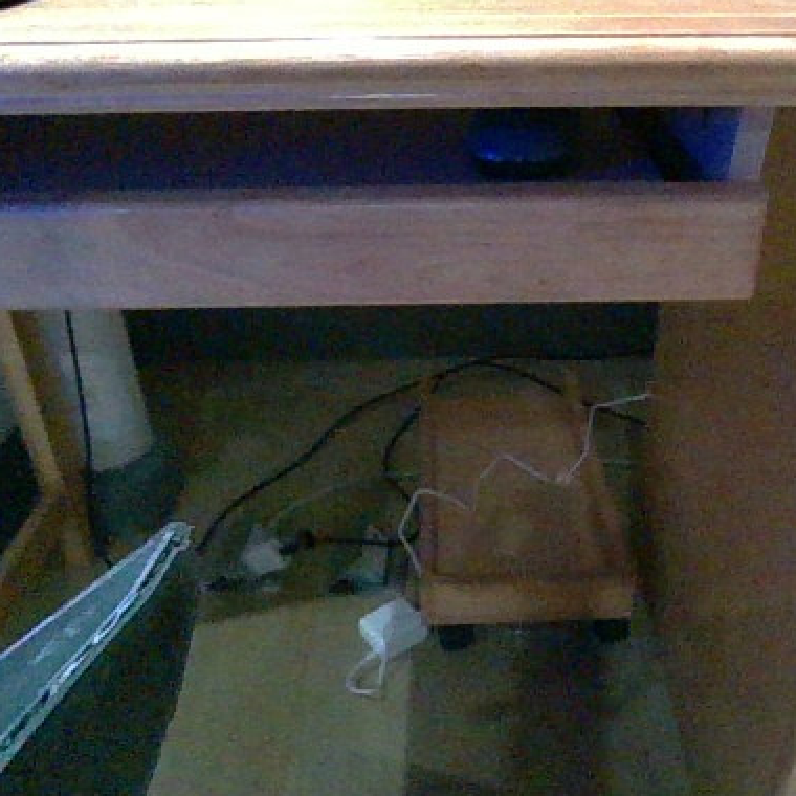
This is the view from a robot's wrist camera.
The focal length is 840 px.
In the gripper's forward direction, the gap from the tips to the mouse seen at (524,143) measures 29 cm.
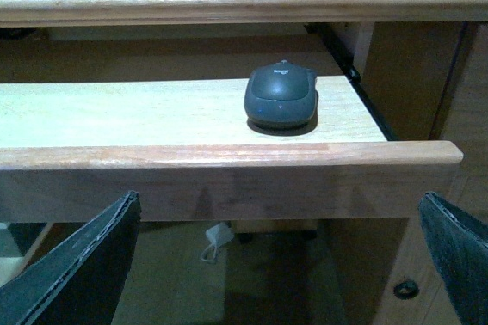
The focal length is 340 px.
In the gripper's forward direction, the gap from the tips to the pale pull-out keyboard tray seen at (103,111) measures 19 cm.
